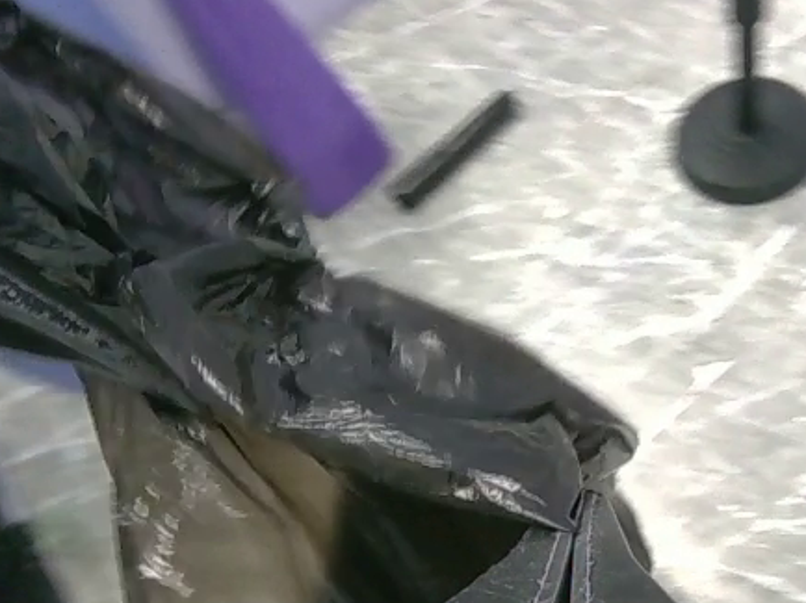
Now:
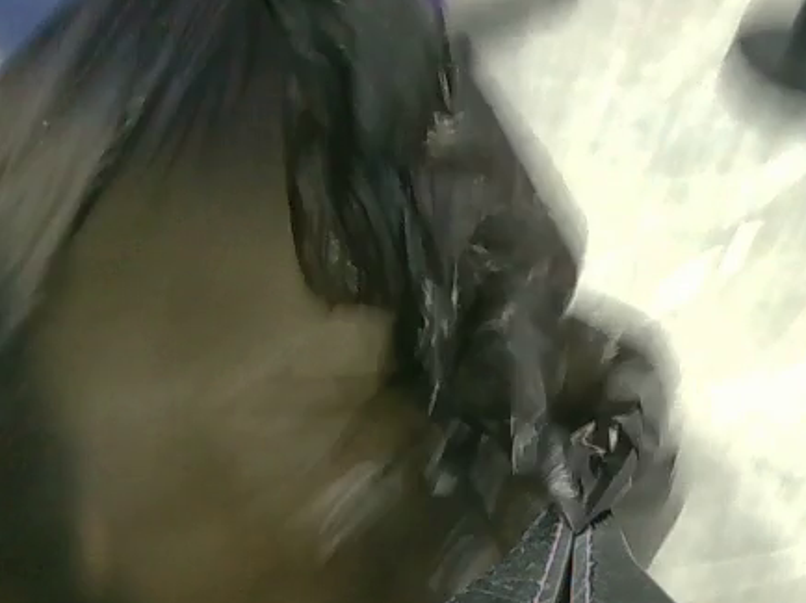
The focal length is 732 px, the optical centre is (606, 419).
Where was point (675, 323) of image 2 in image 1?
[653, 482]
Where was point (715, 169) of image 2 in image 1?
[673, 304]
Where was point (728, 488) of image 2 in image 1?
out of view
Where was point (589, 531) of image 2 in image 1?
on the gripper
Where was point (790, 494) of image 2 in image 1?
out of view
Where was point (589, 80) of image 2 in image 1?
[537, 234]
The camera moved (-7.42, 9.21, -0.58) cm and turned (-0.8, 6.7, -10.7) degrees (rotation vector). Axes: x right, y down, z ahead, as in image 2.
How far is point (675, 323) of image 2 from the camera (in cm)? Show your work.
Match in image 1: (653, 482)
Lens distortion: small
With the camera's turn undone = (653, 482) rotated by (0.8, -6.7, 10.7) degrees = (556, 471)
Shift in y = 471 − 323 = 148 px
Pixels from centre = 471 − 419 = 52 px
Depth = (focal length × move down − pixels from centre × move ahead) ÷ shift = (732 × 9.21 − 52 × (-0.58)) ÷ 148 = (6741.72 − (-30.16)) ÷ 148 = 6771.88 ÷ 148 = 45.8 cm
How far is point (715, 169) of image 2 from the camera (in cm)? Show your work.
Match in image 1: (673, 304)
Lens distortion: small
With the camera's turn undone = (673, 304) rotated by (0.8, -6.7, 10.7) degrees = (609, 301)
Shift in y = 301 − 169 = 132 px
Pixels from centre = 301 − 419 = -118 px
Depth = (focal length × move down − pixels from centre × move ahead) ÷ shift = (732 × 9.21 − (-118) × (-0.58)) ÷ 132 = (6741.72 − 68.44) ÷ 132 = 6673.28 ÷ 132 = 50.6 cm
